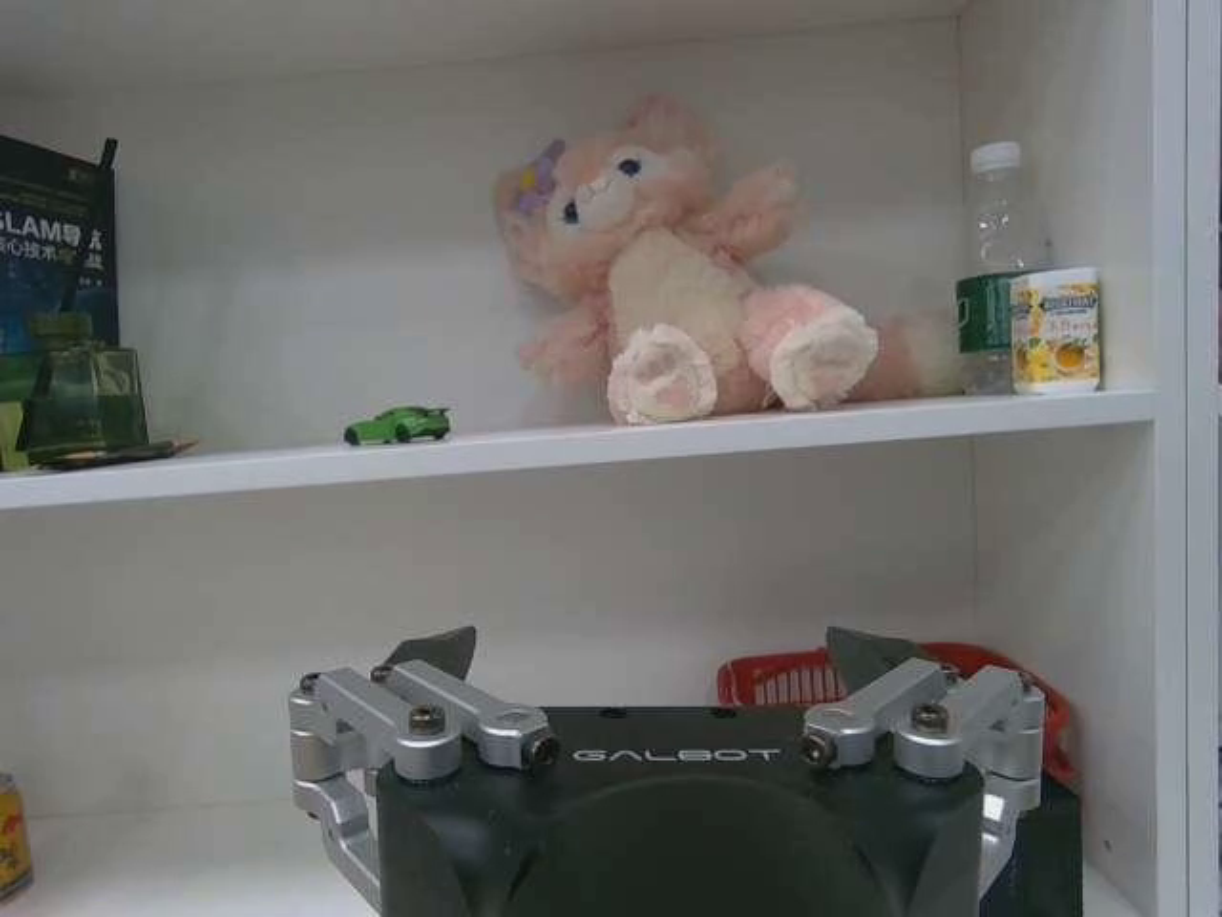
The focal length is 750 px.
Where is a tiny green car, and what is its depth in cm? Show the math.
Position in the image: (398, 425)
Edges: (345, 430), (450, 420)
Size in the image = √((450 - 345)² + (430 - 420)²) = 105 px
True size ≈ 7.7 cm
Distance from the camera = focal length · true size / size in the image = 750 · 7.7 / 105 = 55.0 cm
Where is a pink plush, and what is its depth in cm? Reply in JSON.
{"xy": [669, 287], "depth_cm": 56.0}
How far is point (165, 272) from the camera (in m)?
0.678
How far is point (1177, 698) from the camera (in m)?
0.460
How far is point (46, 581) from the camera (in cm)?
70.7
